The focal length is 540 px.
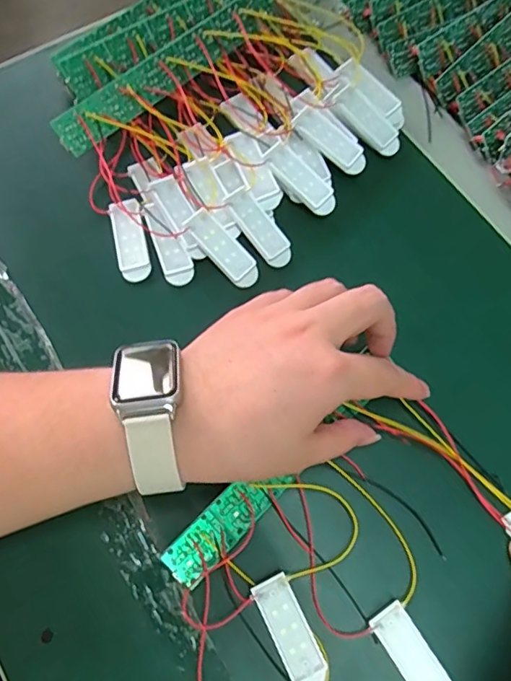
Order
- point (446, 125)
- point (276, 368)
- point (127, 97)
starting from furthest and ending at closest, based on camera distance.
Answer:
point (446, 125) → point (127, 97) → point (276, 368)

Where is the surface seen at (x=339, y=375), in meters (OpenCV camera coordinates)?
(0.041, 0.017, 0.258)

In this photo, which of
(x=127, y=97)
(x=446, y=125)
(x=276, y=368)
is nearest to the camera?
(x=276, y=368)

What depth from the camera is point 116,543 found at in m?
0.300

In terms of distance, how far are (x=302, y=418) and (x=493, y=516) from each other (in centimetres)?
13.9

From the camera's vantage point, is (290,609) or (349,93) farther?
(349,93)

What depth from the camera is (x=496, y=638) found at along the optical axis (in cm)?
28.2

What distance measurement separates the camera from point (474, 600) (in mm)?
291

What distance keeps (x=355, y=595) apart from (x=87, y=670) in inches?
5.75

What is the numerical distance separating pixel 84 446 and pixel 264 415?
3.27 inches

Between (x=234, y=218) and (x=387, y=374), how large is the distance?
0.154 meters

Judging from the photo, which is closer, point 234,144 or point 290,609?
point 290,609

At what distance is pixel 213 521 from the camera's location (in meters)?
0.290

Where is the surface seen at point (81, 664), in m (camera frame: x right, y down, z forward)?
(-0.090, 0.168, 0.278)

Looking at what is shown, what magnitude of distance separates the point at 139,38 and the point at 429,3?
232mm

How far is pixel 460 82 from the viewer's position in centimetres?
40.8

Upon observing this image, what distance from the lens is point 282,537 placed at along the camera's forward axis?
0.978 feet

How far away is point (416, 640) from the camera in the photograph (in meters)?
0.282

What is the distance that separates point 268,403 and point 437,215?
219mm

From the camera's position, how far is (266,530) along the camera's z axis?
0.299 m

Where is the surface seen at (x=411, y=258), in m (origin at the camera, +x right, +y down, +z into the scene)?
(0.110, -0.058, 0.380)

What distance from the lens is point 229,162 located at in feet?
1.224
